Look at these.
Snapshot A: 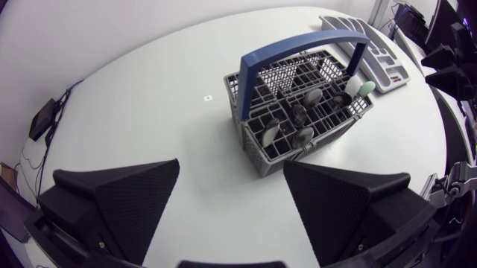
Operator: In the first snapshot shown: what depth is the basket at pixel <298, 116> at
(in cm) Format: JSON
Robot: {"value_cm": 20.2}
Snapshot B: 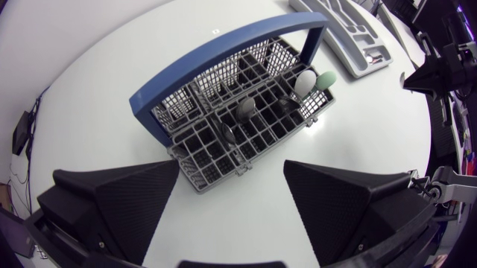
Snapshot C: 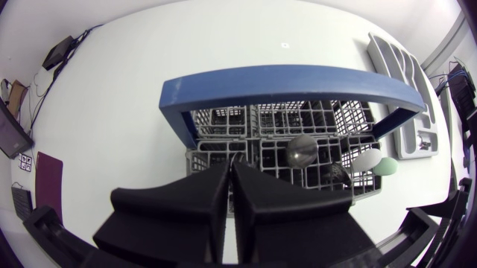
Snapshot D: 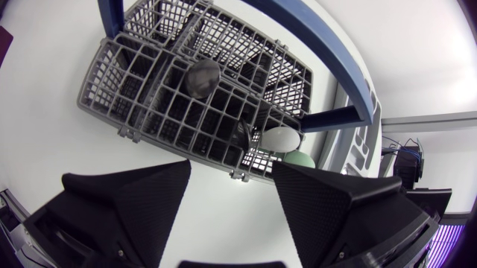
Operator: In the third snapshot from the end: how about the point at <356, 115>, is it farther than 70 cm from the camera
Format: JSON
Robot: {"value": false}
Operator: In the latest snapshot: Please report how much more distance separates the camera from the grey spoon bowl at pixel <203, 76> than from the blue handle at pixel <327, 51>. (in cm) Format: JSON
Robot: {"value_cm": 6.2}
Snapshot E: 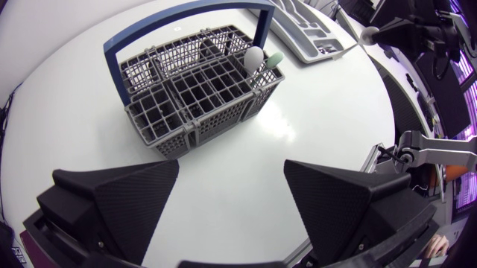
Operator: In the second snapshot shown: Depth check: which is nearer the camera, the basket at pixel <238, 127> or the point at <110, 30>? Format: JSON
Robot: {"value": "basket at pixel <238, 127>"}
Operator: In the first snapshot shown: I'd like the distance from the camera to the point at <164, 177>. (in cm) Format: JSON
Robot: {"value_cm": 8.4}
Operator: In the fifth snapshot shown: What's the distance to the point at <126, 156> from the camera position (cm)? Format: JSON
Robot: {"value_cm": 26.5}
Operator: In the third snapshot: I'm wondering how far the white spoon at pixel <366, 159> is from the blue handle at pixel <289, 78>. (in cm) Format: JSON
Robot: {"value_cm": 13.5}
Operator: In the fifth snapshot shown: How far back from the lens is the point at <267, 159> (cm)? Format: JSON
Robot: {"value_cm": 31.1}
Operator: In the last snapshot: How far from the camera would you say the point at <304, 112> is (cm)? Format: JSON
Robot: {"value_cm": 37.3}
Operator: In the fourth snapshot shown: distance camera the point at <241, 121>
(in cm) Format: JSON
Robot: {"value_cm": 14.6}
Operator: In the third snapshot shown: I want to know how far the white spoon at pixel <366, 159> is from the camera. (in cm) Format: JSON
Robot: {"value_cm": 12.4}
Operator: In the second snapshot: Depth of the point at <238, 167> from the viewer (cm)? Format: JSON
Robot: {"value_cm": 17.5}
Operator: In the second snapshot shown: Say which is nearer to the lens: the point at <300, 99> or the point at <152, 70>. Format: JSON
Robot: {"value": "point at <300, 99>"}
